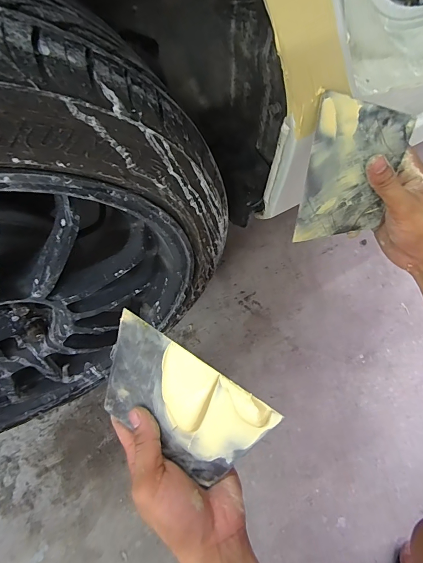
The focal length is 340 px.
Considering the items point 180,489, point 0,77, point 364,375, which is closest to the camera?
point 0,77

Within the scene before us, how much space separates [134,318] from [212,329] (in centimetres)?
42.9

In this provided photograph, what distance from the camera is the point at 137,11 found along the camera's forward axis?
0.409 meters

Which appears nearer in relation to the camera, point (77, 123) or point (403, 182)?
point (77, 123)

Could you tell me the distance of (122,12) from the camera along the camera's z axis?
0.407 metres

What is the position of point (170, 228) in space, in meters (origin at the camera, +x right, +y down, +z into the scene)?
(-0.041, -0.054, 0.343)

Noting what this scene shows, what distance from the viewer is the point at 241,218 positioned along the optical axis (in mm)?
538

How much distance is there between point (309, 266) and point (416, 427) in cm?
36.8

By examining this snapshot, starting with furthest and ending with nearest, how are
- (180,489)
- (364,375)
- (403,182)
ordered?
(364,375) → (403,182) → (180,489)

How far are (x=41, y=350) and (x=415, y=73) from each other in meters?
0.612

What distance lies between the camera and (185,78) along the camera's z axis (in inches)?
18.61

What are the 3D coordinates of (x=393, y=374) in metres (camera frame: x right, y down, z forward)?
(0.359, 0.182, 0.664)

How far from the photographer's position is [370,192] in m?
0.353

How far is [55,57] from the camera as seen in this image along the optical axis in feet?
0.628

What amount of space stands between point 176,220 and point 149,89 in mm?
121

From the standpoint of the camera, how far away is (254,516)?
55.6 cm

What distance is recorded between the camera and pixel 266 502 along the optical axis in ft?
1.860

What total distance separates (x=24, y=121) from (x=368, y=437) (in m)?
0.686

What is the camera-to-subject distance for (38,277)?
31.8 centimetres

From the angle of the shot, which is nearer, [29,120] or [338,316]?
[29,120]

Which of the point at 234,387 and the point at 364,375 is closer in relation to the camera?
the point at 234,387

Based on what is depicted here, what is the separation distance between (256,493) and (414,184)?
527mm

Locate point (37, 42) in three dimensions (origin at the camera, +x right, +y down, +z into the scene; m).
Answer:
(-0.096, -0.132, 0.187)
